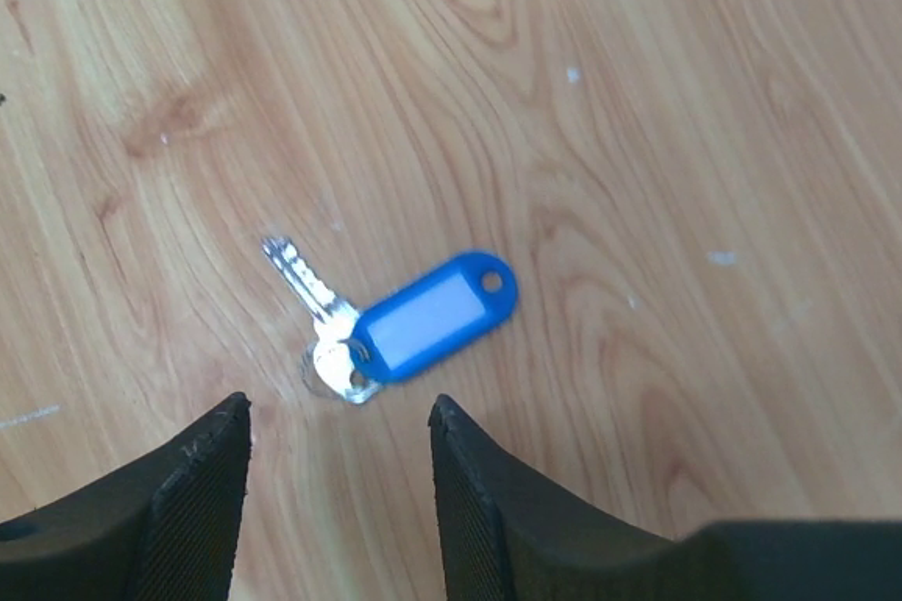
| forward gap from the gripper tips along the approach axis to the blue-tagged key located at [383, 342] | 3.1 centimetres |
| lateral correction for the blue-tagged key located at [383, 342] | right |
